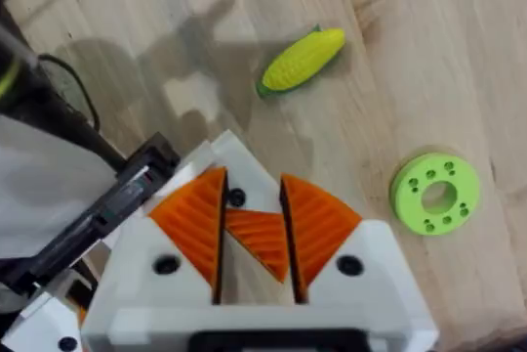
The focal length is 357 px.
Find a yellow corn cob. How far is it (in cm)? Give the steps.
Pixel: (303, 59)
Edges: (258, 94), (342, 29)
Span in the image = √((342 − 258)² + (94 − 29)²) = 106 px
Real span ≈ 9.3 cm
Distance = focal length × real span / span in the image = 357 × 9.3 / 106 = 31.3 cm
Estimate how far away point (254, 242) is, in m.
0.21
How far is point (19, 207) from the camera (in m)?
0.14
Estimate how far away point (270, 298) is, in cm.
42.3
